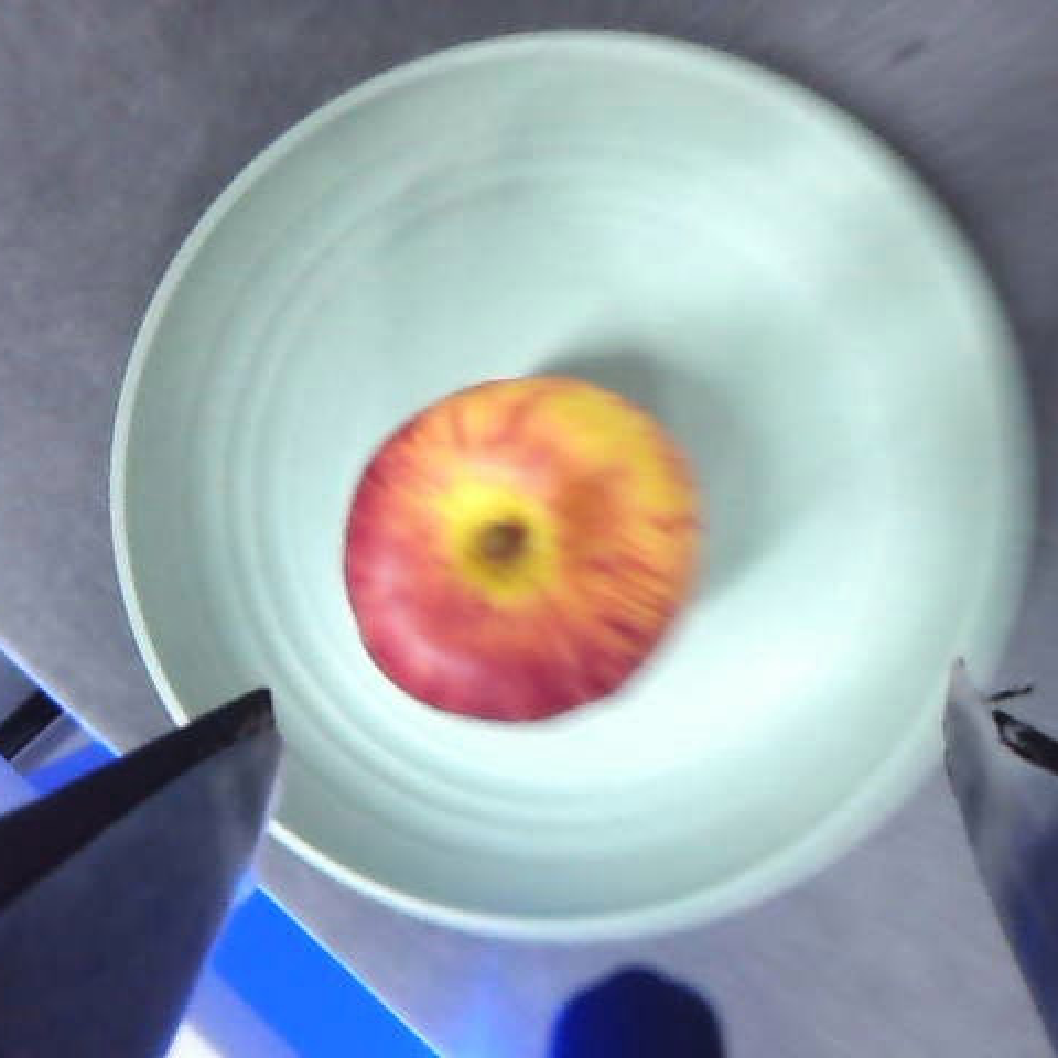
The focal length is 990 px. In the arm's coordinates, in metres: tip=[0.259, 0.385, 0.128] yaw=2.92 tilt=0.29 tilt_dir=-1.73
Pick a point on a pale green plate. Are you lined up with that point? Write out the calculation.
Pale green plate: at (635, 214)
Going straight down, the gripper lands at: (623, 648)
Offset right in the picture ~ 0.000 m
Offset up in the picture ~ 0.089 m
Picture right, in the arm's axes = (cos(yaw), sin(yaw)) = (cos(2.92), sin(2.92)) = (-0.976, 0.220)
Picture up, in the arm's axes = (-sin(yaw), cos(yaw)) = (-0.220, -0.976)
Move = offset right * picture right + offset up * picture up = 0.000 * (-0.976, 0.220) + 0.089 * (-0.220, -0.976) = (-0.020, -0.087) m
Goal = tip + move = (0.259, 0.385) + (-0.020, -0.087) = (0.239, 0.298) m
Length of the move = sqrt((-0.020)**2 + (-0.087)**2) = 0.089 m
Lined up (within 0.02 m)? 0.089 >= 0.02, so no
